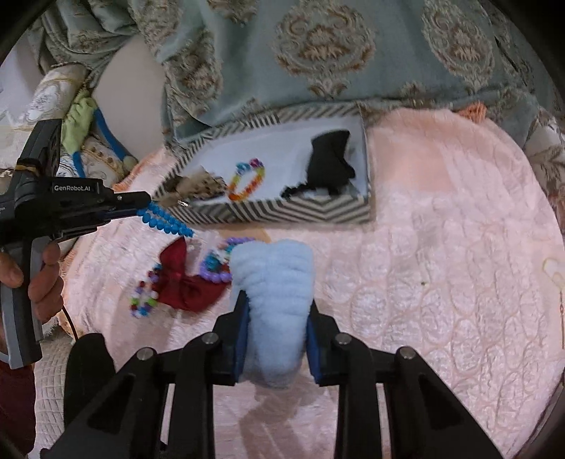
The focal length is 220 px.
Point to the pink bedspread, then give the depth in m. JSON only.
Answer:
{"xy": [441, 248], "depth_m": 0.146}

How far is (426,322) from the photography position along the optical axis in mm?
118

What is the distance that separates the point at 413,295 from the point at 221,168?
0.341 metres

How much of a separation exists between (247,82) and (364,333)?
1.627 ft

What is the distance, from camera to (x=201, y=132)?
49.0 cm

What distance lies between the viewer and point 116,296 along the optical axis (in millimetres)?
252

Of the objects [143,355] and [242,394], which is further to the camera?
[242,394]

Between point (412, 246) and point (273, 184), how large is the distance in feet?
0.612

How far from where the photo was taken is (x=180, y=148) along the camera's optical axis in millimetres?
494

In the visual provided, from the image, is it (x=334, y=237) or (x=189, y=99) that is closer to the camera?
(x=334, y=237)

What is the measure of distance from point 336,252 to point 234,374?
0.145 metres

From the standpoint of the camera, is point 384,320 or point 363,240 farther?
point 363,240

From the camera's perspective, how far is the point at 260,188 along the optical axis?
0.922ft

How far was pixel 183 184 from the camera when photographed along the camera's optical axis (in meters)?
0.306

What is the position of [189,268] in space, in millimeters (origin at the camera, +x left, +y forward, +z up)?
(98, 239, -31)

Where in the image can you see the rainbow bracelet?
(245, 179)

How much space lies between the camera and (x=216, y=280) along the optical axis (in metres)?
0.196

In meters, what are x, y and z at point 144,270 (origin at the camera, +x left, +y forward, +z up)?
(0.180, 0.264, -0.041)

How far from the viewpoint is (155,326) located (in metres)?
0.197
